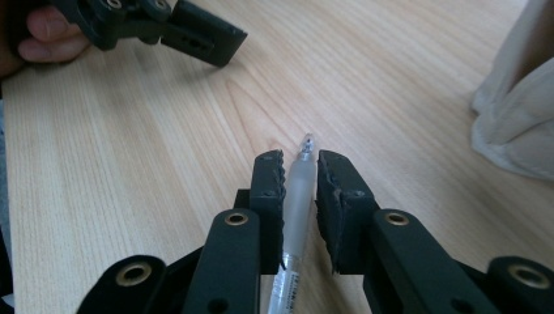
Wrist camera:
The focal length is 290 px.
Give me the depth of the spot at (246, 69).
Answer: 6.5 inches
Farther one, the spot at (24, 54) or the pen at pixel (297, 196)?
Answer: the spot at (24, 54)
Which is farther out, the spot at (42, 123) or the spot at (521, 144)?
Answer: the spot at (42, 123)
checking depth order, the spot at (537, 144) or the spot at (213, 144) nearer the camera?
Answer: the spot at (537, 144)
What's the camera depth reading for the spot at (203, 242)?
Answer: 4.7 inches
